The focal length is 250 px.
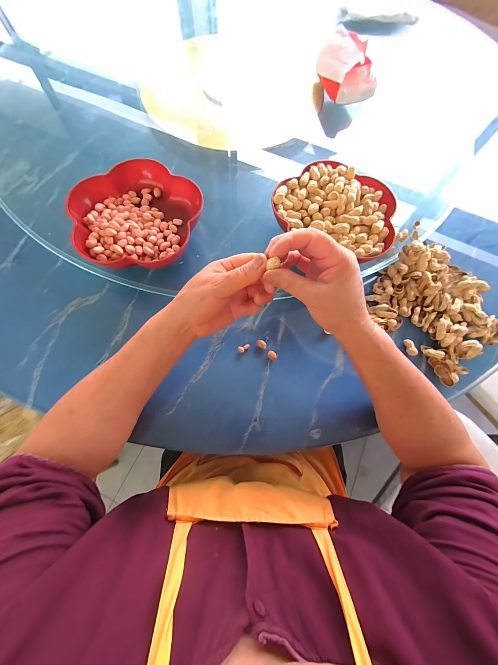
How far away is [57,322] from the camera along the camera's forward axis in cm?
36.7

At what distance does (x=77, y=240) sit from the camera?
328mm

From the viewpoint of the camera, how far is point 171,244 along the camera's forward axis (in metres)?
0.364

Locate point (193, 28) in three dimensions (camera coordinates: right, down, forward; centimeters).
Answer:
(-32.6, -179.3, 150.1)

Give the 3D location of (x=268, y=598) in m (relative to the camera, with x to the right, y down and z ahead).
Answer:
(0.016, 0.215, 0.205)

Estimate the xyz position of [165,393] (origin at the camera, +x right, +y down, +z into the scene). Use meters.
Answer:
(-0.112, 0.081, 0.339)

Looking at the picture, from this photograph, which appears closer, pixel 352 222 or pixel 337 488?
pixel 352 222

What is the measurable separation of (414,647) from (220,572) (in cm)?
14.4

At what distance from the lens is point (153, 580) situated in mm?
199

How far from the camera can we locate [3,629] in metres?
0.144

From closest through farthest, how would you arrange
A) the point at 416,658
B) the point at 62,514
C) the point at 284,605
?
1. the point at 416,658
2. the point at 284,605
3. the point at 62,514

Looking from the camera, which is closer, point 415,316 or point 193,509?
point 193,509

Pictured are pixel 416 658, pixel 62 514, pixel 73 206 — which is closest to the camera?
pixel 416 658

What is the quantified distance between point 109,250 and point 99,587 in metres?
0.346

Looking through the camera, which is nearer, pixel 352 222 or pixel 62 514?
pixel 62 514

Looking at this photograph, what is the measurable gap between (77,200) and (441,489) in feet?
1.844

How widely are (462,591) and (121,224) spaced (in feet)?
1.620

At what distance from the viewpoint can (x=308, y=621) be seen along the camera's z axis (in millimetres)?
190

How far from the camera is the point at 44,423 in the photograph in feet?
0.866

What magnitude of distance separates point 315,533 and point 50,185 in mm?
652

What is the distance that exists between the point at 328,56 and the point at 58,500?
2.598ft

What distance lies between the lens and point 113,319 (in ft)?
1.233

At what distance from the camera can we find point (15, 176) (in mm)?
442
